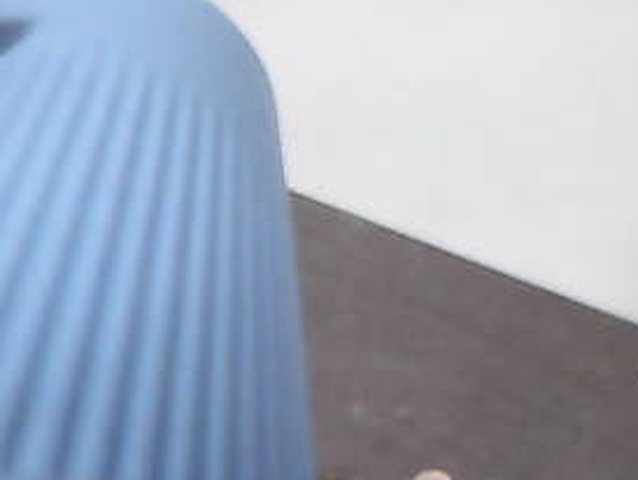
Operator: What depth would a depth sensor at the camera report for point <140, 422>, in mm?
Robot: 93
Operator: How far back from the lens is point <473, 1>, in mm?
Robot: 779
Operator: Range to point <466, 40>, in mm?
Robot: 796
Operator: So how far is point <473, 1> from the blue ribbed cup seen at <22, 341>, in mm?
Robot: 721
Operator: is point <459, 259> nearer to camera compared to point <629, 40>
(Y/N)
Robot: N
